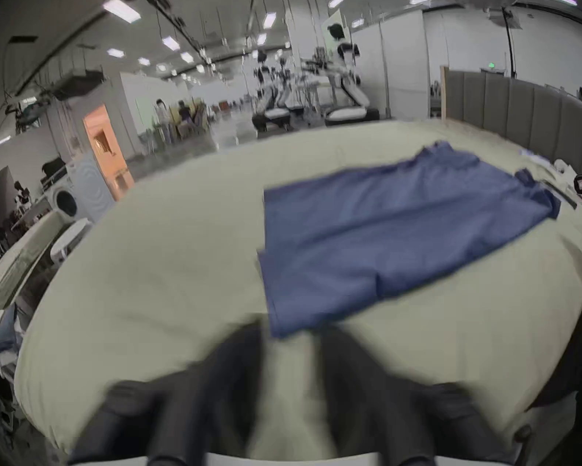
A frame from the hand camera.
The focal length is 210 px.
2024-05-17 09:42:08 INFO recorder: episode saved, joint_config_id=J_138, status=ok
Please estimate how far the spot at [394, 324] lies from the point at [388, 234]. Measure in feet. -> Straight line: 0.4 feet.
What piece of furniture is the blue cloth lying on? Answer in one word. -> Bed
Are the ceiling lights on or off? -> They are on
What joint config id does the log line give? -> J_138
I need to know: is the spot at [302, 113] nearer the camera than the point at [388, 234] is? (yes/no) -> No
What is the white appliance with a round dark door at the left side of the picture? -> A washing machine
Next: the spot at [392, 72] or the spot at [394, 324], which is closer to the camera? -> The spot at [394, 324] sits closer.
